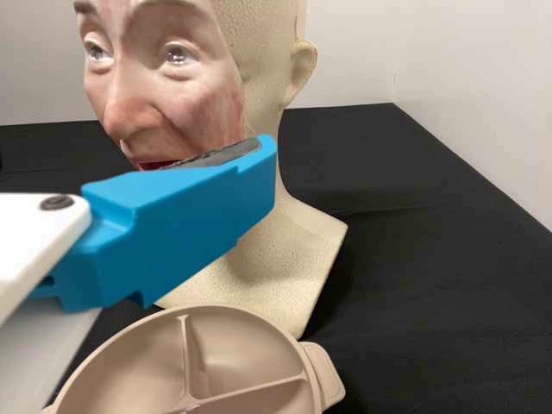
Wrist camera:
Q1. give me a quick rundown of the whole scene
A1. A mannequin head with a realistic painted face stands on a table covered in black cloth, with pale walls behind it. A beige divided dish sits in front of it. A blue and white gripper part reaches in from the left, in front of the lower part of the face.

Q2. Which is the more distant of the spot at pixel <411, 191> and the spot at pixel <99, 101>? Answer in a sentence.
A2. Looking at the spot at pixel <411, 191> and the spot at pixel <99, 101>, the one further back is the spot at pixel <411, 191>.

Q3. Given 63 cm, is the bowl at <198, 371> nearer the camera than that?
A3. yes

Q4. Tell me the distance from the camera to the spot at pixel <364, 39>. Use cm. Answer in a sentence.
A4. The camera sees the spot at pixel <364, 39> at a depth of 87.2 cm.

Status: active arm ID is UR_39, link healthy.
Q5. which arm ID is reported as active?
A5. UR_39

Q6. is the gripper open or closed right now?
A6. Can't tell from this view, as only one side of the gripper is clearly visible.

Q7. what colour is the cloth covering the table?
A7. Black

